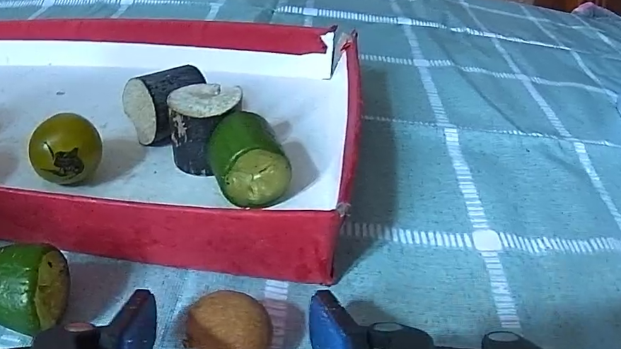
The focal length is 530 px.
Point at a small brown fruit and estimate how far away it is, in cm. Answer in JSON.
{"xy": [228, 330], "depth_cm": 15.1}
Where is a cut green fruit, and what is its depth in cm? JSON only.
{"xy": [19, 287], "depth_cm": 15.6}
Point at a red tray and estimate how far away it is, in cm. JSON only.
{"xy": [95, 215], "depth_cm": 18.3}
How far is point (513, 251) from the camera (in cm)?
20.5
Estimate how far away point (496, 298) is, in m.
0.18
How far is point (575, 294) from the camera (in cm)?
18.3
